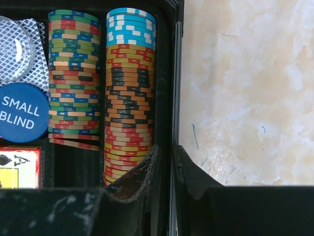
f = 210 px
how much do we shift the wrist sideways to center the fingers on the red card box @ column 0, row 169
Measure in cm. From here, 14.1 cm left.
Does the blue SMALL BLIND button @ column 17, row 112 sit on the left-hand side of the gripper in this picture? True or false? True
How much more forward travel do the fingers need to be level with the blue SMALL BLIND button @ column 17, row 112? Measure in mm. 34 mm in the pointing direction.
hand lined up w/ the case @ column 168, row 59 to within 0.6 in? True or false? False
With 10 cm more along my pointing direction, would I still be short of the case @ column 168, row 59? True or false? False
